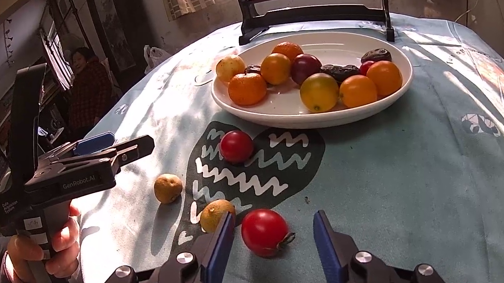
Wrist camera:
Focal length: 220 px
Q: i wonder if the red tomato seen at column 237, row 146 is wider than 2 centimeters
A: yes
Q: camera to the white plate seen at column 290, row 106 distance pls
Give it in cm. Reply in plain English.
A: The white plate seen at column 290, row 106 sits 23.4 centimeters from the camera.
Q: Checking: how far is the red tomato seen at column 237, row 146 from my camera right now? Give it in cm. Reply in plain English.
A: Seen from the camera, the red tomato seen at column 237, row 146 lies at a depth of 19.1 centimeters.
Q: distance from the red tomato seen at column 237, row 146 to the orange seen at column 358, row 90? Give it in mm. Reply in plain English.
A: The distance from the red tomato seen at column 237, row 146 to the orange seen at column 358, row 90 is 123 millimeters.
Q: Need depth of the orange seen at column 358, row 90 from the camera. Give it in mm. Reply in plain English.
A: The orange seen at column 358, row 90 lies at roughly 183 millimeters from the camera.
